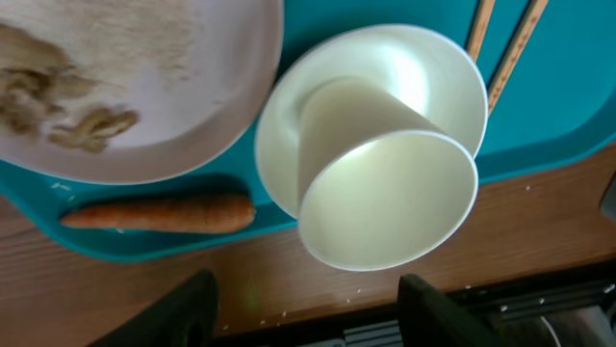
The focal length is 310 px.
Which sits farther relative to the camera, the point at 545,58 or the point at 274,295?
the point at 274,295

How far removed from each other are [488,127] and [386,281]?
0.179m

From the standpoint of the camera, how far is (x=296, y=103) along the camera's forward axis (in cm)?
16.6

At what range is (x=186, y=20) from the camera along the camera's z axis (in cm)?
15.5

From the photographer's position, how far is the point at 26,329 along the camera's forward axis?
0.293 meters

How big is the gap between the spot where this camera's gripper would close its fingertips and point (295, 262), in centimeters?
19.3

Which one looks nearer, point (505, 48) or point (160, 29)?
point (160, 29)

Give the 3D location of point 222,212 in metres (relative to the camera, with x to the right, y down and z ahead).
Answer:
(-0.057, 0.025, 0.208)

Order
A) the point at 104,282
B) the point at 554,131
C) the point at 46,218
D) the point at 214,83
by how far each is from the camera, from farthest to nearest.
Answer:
the point at 104,282 → the point at 554,131 → the point at 46,218 → the point at 214,83

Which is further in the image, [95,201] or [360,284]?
[360,284]

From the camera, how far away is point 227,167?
0.212m

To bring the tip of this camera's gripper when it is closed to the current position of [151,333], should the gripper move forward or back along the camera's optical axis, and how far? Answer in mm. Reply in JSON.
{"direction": "back", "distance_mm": 37}

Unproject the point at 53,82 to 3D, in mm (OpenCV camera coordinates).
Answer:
(-127, -46, 154)

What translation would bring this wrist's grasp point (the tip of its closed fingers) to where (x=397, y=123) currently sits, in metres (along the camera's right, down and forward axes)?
(0.034, -0.052, 0.021)

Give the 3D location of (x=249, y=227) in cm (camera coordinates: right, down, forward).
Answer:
(-4.4, 4.0, 23.3)

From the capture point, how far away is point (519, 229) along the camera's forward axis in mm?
294

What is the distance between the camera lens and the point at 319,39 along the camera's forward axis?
6.73 inches

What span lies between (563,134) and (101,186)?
1.084 ft

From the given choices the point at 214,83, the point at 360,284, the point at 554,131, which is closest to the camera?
the point at 214,83

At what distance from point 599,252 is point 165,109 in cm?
43.8

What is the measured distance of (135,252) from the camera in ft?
0.768

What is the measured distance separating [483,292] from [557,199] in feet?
0.451

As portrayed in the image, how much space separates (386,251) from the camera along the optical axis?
0.165 m

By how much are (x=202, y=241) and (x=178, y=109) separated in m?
0.101

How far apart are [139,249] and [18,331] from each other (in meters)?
0.182

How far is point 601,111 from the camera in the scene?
8.57 inches

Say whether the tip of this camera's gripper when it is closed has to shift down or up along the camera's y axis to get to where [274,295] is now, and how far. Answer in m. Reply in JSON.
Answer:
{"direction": "down", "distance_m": 0.086}
